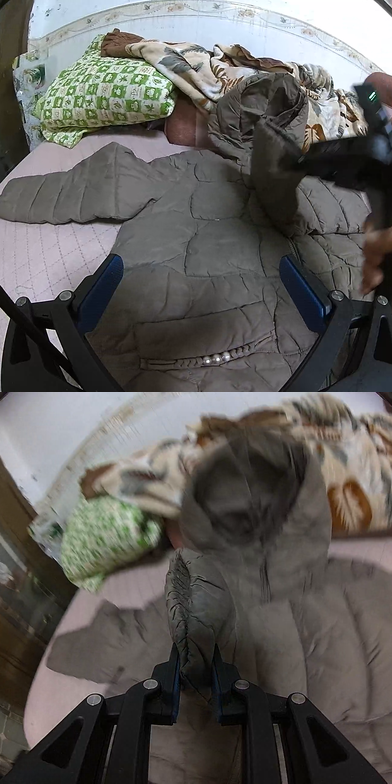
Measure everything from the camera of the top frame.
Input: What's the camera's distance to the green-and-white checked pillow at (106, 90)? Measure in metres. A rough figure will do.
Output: 0.40 m
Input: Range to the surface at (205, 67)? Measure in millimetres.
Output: 462 mm
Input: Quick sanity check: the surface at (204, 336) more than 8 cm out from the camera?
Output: yes
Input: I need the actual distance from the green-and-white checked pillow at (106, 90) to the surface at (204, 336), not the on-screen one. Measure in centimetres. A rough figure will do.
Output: 55 cm
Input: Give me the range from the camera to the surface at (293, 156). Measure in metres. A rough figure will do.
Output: 0.20 m
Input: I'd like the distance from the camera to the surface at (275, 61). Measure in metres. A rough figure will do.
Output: 0.50 m
